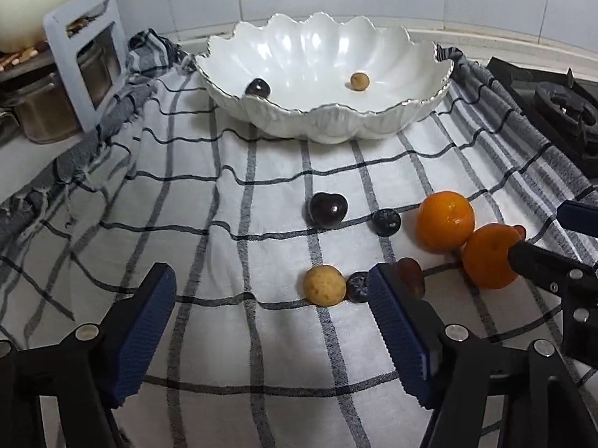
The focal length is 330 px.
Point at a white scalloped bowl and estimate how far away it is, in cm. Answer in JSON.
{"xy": [308, 61], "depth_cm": 43.7}
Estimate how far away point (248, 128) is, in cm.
34.4
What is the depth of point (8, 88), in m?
0.303
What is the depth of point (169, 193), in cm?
28.8
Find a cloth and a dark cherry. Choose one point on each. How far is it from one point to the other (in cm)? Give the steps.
Cloth: at (270, 401), depth ≈ 15.6 cm
Dark cherry: at (326, 207), depth ≈ 23.6 cm
Offset in the image plane ≈ 11.3 cm
Depth offset = 23.6 − 15.6 = 8.0 cm
Total distance = √(offset in the image plane² + depth offset²) = √(11.3² + 8.0²) = 13.8 cm
